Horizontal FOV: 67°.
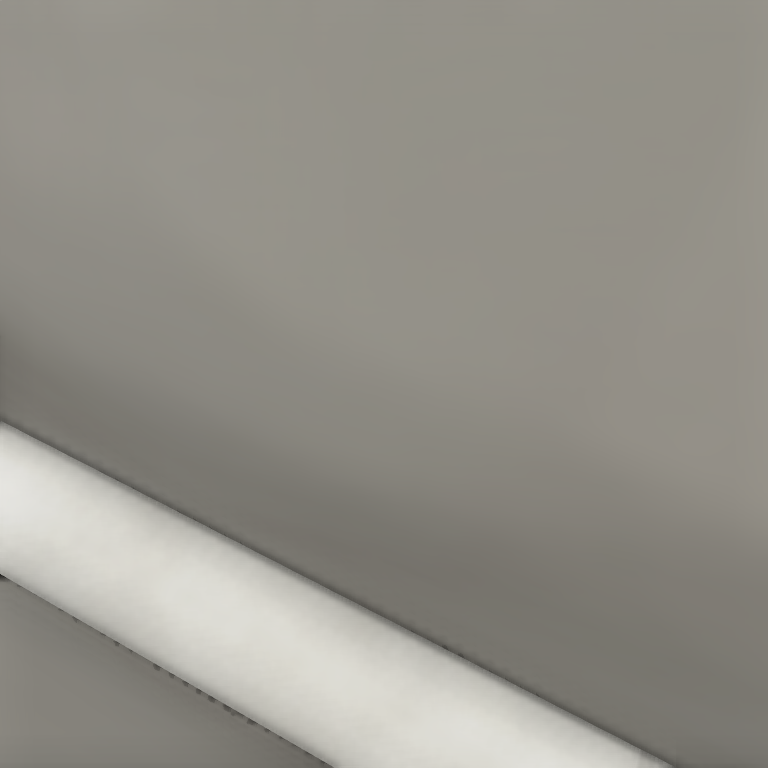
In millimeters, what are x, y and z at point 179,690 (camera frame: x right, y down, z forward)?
(-106, 158, 298)

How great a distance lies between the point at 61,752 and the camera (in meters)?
0.079

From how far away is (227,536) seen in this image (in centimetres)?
46.3

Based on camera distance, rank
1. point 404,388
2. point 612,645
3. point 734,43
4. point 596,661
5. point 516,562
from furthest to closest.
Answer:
point 596,661 > point 612,645 > point 516,562 > point 404,388 > point 734,43

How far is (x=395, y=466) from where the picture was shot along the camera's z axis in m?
0.208

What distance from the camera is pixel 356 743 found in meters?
0.394

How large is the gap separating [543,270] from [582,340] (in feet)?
0.062

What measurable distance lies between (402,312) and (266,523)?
0.873 ft

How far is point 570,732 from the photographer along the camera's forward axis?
1.324 feet

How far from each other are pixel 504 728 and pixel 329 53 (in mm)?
437

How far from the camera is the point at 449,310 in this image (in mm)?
128

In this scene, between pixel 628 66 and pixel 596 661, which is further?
pixel 596 661

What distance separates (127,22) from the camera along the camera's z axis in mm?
105

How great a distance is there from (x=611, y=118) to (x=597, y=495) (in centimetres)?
11.0

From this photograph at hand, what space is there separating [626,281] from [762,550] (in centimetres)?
9.3

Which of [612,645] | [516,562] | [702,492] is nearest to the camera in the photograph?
[702,492]

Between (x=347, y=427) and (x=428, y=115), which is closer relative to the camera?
(x=428, y=115)

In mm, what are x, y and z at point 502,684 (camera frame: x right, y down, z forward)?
(86, 218, 418)

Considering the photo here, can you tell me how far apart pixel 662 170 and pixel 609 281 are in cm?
2.3

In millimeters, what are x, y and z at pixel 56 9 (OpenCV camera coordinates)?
(-63, -72, 110)

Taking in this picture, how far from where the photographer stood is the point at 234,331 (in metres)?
0.182

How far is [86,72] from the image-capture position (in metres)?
0.120

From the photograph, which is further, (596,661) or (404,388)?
(596,661)
